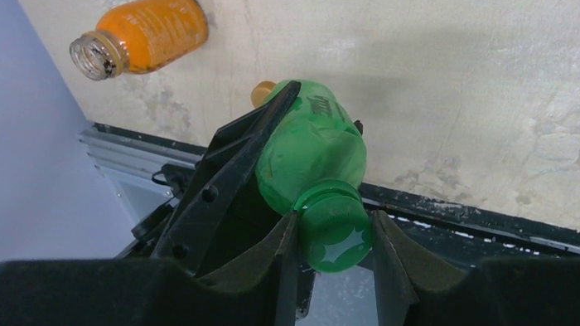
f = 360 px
Coming at the cap at pixel (334, 219) from the side opposite the bottle at pixel (151, 30): is that the right or left in the camera image?
right
Which side of the image, left or right, is farther from the bottle at pixel (151, 30)?
right
A gripper starting at the camera moves straight at a fixed speed. Which of the cap at pixel (334, 219) or the bottle at pixel (151, 30) takes less time to reach?
the cap
